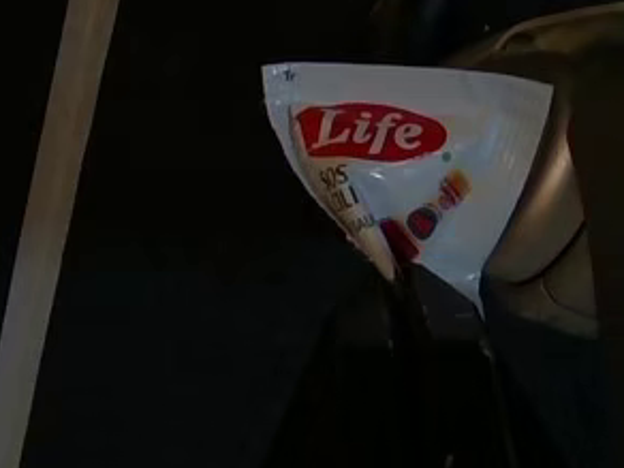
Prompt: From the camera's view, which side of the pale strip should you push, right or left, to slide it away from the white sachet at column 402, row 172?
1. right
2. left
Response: 1

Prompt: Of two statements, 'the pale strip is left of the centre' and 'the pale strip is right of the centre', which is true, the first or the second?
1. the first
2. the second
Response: 1

